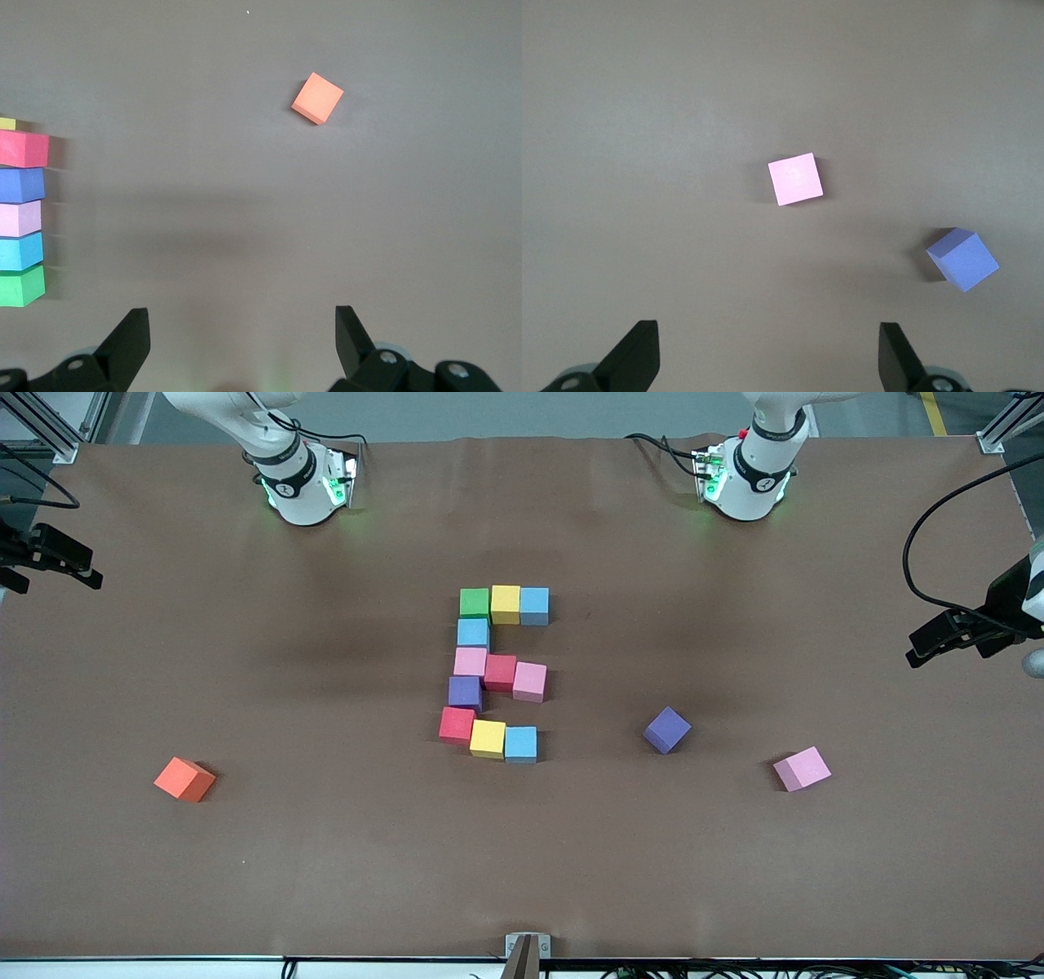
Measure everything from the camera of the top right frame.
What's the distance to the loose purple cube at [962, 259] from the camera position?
The depth is 51.0 centimetres.
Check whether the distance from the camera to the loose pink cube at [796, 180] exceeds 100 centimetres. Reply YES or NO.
NO
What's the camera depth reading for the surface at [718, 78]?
56.9 centimetres, roughly.
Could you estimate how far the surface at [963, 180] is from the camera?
Close to 56.5 centimetres.
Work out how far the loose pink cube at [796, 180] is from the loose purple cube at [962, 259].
About 25.5 centimetres apart.
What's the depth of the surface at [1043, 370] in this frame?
Maybe 57.3 centimetres.
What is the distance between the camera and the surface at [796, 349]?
58.4 centimetres.
